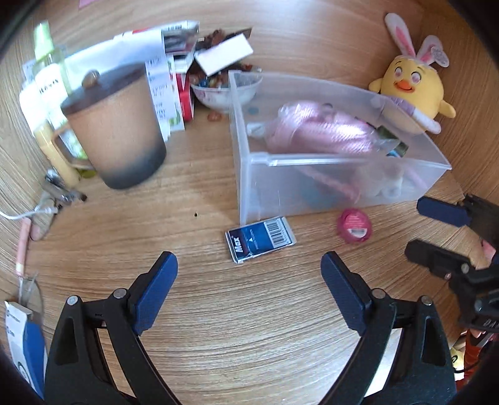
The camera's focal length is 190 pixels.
direction to move the bin at pixel <340, 161> to reach the blue packet, left or right: left
The blue packet is the target; the vertical direction the bin at pixel <340, 161> needs to travel in the image is down.
The brown canister lies, in relation to the bin at pixel <340, 161>, on the left side of it in the image.
